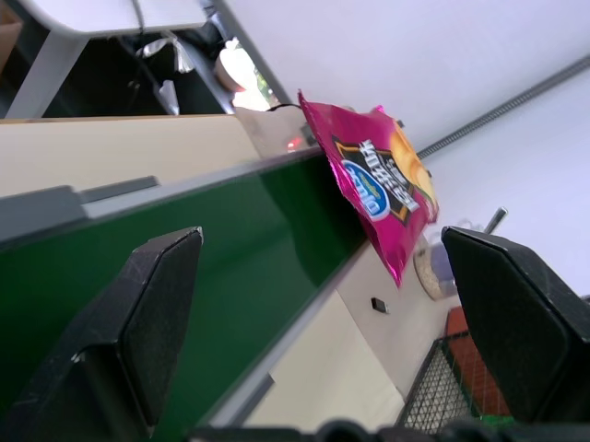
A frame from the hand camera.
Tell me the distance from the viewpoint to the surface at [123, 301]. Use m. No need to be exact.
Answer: 0.07 m
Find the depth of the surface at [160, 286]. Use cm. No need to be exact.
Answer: 7 cm
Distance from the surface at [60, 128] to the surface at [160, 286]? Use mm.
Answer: 216 mm
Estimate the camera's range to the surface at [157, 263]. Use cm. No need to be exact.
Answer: 7 cm
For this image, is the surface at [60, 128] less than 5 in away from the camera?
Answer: no
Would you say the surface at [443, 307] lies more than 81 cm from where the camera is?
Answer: no
